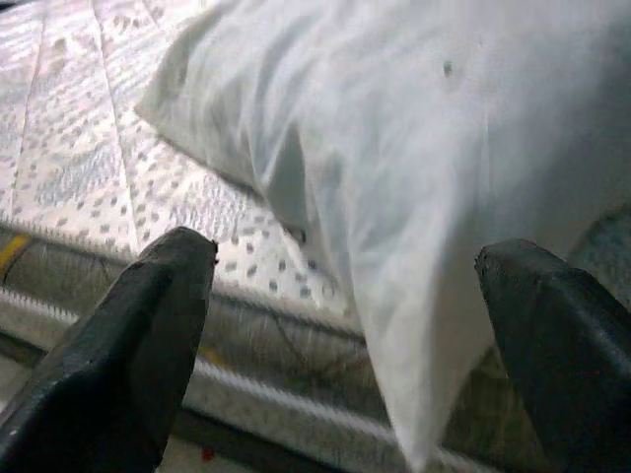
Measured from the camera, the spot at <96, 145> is 40 cm away.
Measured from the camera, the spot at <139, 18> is 70 cm away.
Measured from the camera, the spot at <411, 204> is 14 cm away.
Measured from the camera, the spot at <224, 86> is 25 cm away.
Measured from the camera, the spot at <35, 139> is 42 cm away.
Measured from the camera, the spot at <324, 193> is 18 cm away.
